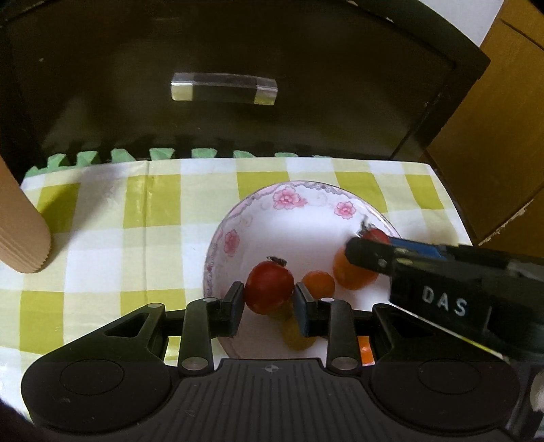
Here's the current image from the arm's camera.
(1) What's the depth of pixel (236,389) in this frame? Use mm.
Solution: 50 millimeters
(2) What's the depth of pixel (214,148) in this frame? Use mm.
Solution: 260 millimeters
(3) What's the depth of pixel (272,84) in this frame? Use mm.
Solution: 194 millimeters
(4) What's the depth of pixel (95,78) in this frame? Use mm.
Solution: 155 millimeters
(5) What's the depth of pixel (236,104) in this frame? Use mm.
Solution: 218 millimeters
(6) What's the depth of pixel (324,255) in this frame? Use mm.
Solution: 225 millimeters
